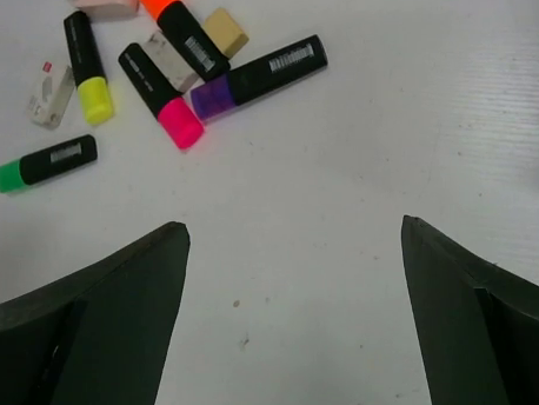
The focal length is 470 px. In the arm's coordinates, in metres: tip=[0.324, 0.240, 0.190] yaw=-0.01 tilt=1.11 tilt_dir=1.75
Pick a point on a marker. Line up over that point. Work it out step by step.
Marker: pixel (38, 166)
Spot straight below the gripper: (396, 245)
Error right in the picture: about -0.299 m
Error up in the picture: about 0.074 m
Picture right, in the arm's axes = (cos(yaw), sin(yaw)) = (cos(-0.01), sin(-0.01)) = (1.000, -0.010)
Picture up, in the arm's axes = (-sin(yaw), cos(yaw)) = (0.010, 1.000)
Move = error right * picture right + error up * picture up = -0.299 * (1.000, -0.010) + 0.074 * (0.010, 1.000) = (-0.298, 0.077) m
New position = tip + move = (0.324, 0.240) + (-0.298, 0.077) = (0.026, 0.317) m
Length of the move = sqrt((-0.298)^2 + 0.077^2) = 0.308 m
Already lined up (within 0.02 m)? 0.308 >= 0.02, so no
